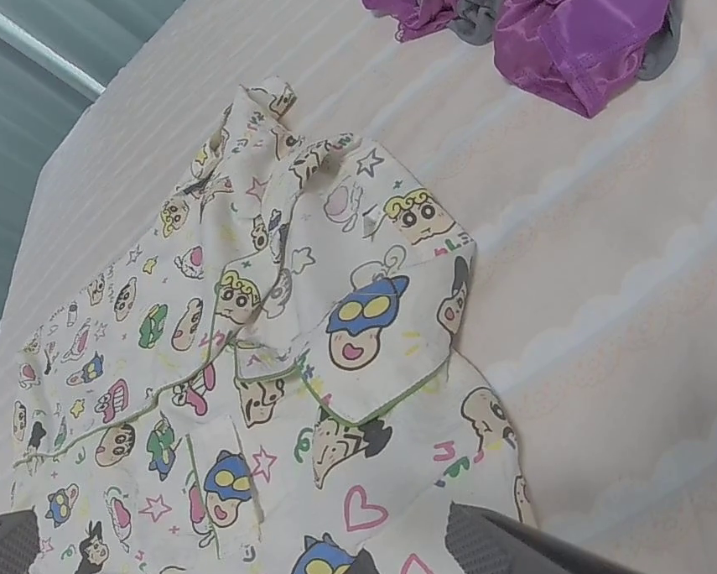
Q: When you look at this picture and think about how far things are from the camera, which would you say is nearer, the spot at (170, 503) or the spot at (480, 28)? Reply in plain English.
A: That would be the spot at (170, 503).
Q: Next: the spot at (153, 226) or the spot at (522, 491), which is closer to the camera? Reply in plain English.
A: the spot at (522, 491)
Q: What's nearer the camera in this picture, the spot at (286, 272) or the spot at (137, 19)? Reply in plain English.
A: the spot at (286, 272)
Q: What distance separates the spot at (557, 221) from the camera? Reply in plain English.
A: It's about 24.0 cm away.
